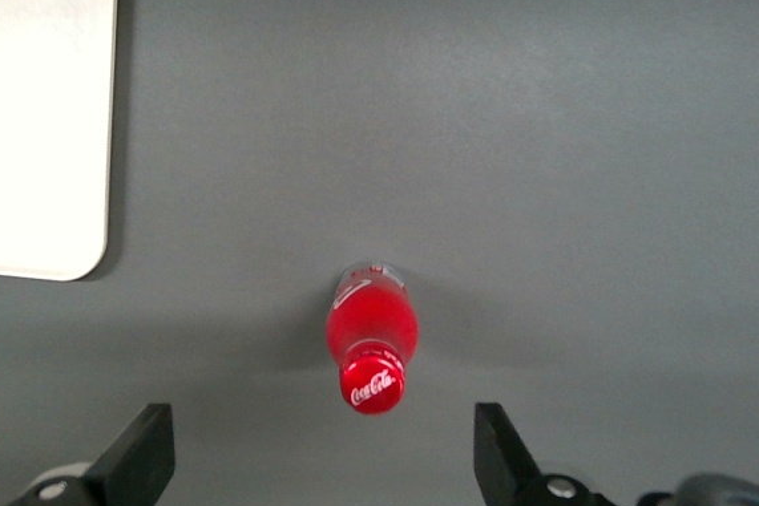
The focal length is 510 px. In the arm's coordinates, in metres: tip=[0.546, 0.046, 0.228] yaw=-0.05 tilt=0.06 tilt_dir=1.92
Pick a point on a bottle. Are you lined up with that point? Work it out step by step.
Bottle: pixel (387, 332)
Spot straight below the gripper: (336, 330)
Error right in the image ≈ 0.024 m
Error up in the image ≈ 0.002 m
Image right, in the arm's axes = (cos(yaw), sin(yaw)) = (cos(-0.05), sin(-0.05)) = (0.999, -0.050)
Image up, in the arm's axes = (-sin(yaw), cos(yaw)) = (0.050, 0.999)
Move = error right * image right + error up * image up = 0.024 * (0.999, -0.050) + 0.002 * (0.050, 0.999) = (0.024, 0.001) m
Target = tip + move = (0.546, 0.046) + (0.024, 0.001) = (0.570, 0.047) m
Length of the move = sqrt(0.024^2 + 0.001^2) = 0.024 m
Lined up (within 0.02 m)? 0.024 >= 0.02, so no
